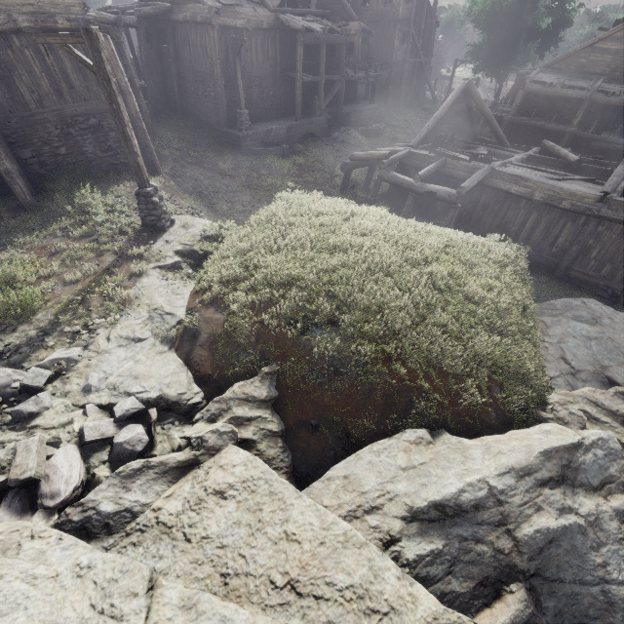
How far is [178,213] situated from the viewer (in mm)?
11305

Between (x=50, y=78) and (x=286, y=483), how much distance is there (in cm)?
1554

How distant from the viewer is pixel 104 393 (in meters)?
5.64

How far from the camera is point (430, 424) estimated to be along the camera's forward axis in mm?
5906

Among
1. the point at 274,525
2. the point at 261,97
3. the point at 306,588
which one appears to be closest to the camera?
the point at 306,588

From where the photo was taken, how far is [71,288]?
7629 millimetres

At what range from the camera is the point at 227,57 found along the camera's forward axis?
64.6 ft

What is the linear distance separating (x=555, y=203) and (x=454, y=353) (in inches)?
465

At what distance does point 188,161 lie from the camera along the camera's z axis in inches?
721

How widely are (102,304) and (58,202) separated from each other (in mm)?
5837

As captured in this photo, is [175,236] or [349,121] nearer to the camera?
[175,236]

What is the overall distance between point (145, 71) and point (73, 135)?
500 inches

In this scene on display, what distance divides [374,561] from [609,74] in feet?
118

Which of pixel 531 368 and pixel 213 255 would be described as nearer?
pixel 531 368

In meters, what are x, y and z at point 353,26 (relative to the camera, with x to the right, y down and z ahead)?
(3.41, -23.44, 25.64)

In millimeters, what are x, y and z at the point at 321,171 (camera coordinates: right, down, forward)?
(622, -9462, 20953)

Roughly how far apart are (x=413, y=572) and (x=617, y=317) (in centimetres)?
1135

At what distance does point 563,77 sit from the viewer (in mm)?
24172

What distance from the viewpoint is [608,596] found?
4566mm

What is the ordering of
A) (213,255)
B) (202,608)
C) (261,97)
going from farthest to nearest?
(261,97)
(213,255)
(202,608)

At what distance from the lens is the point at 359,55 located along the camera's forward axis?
89.8ft

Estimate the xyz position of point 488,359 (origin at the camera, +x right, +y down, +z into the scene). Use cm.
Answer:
(372, 99, 655)
